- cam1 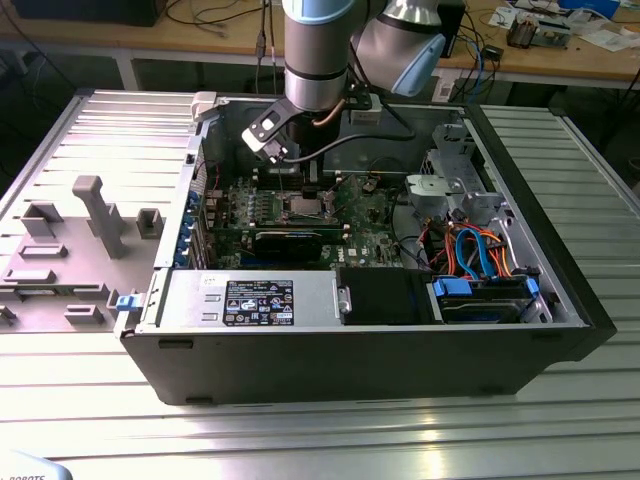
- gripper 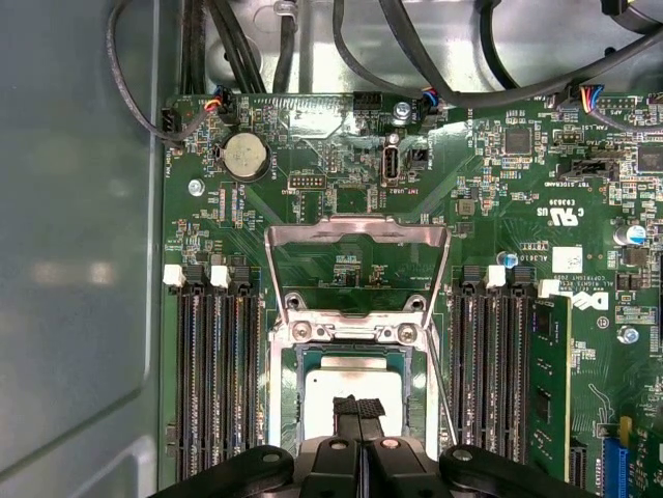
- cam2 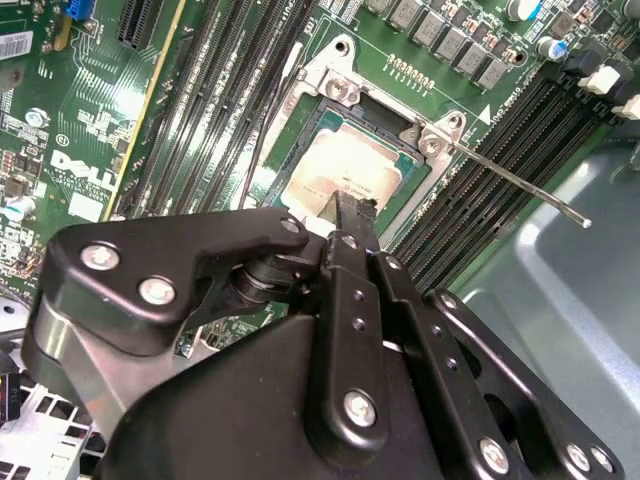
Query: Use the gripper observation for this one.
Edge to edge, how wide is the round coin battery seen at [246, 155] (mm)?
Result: approx. 21 millimetres
